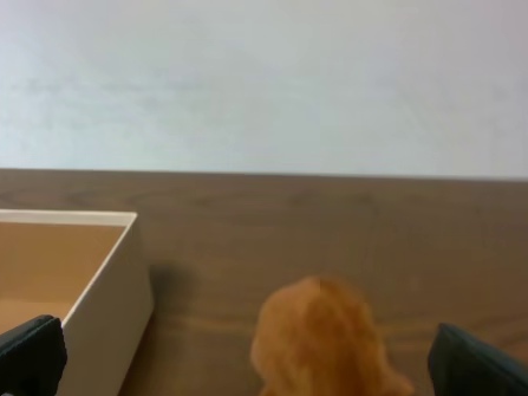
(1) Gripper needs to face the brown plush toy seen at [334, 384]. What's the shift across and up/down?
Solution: Right by 52 mm, down by 105 mm.
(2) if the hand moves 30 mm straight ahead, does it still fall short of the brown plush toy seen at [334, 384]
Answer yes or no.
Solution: Yes.
